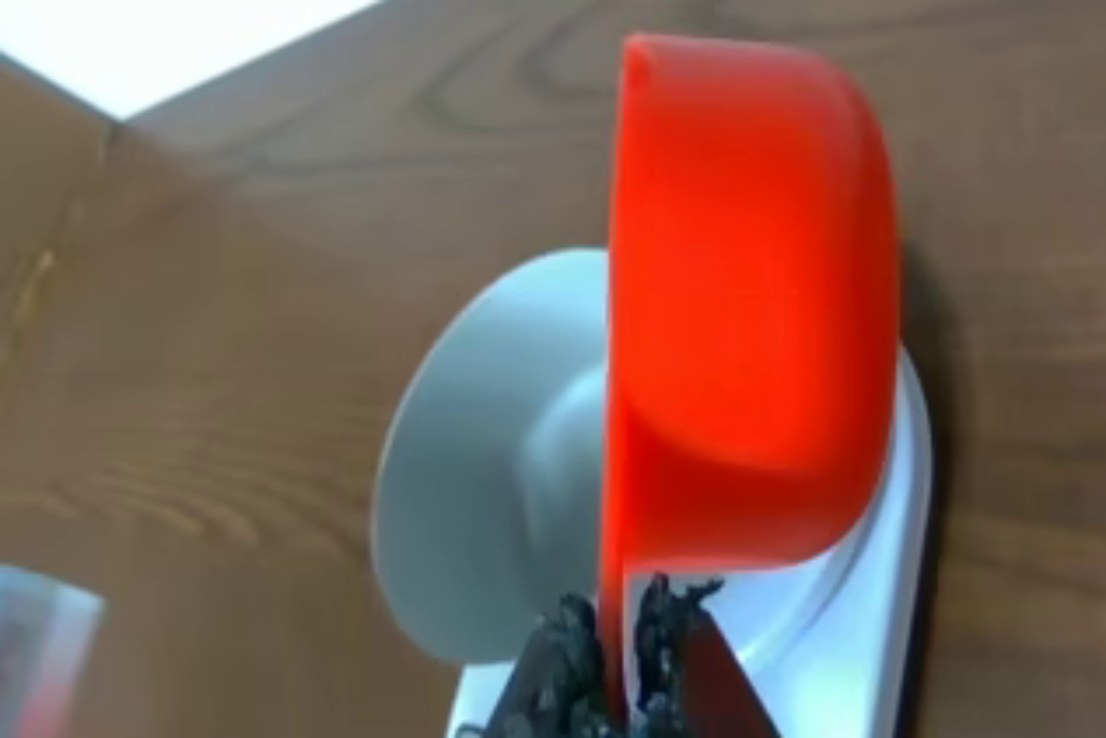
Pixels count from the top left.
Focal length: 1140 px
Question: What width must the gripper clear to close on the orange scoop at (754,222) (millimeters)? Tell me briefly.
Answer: A gripper closing on the orange scoop at (754,222) needs an opening of about 24 mm.

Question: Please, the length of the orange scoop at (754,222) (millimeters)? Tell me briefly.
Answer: The span of the orange scoop at (754,222) along its longest direction is 46 mm.

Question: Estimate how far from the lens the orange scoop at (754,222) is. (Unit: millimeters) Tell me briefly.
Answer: From the lens, the orange scoop at (754,222) is about 93 mm away.

